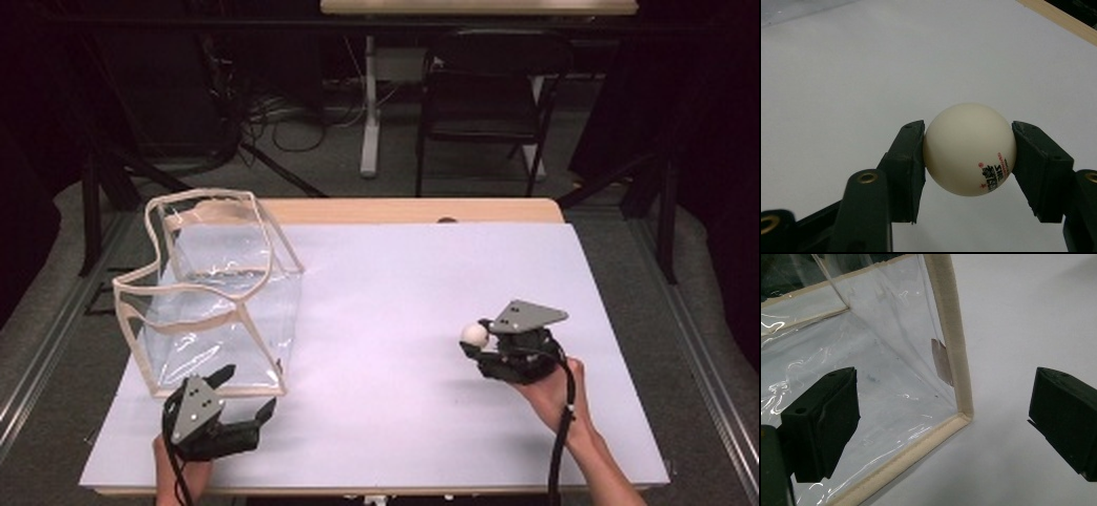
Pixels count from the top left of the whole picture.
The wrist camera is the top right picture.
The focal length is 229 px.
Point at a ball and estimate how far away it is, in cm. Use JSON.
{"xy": [969, 148], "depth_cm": 8.0}
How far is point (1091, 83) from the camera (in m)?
0.28
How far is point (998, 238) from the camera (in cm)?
16.7
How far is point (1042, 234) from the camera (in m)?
0.17
